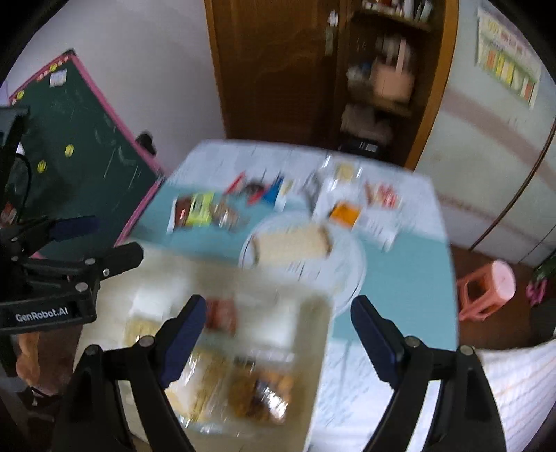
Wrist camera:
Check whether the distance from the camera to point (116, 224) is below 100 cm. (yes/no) Yes.
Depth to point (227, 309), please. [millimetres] 263 mm.
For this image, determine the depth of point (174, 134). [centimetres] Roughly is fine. 104 cm.
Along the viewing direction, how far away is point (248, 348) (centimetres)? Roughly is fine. 25 cm.
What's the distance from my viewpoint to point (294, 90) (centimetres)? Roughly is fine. 118 cm.
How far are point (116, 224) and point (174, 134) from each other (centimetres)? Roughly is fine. 78 cm.
